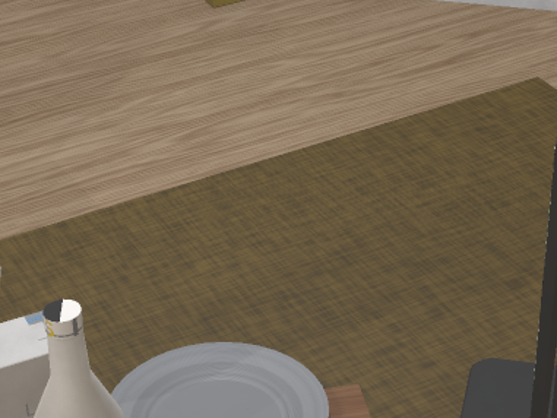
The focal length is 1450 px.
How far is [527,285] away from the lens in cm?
166.0

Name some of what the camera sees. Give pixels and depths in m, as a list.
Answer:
- plate (220,415): 1.477 m

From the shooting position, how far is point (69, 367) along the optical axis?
45.27 inches

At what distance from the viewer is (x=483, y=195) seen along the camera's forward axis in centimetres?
182.5

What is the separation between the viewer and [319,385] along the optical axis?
1494mm
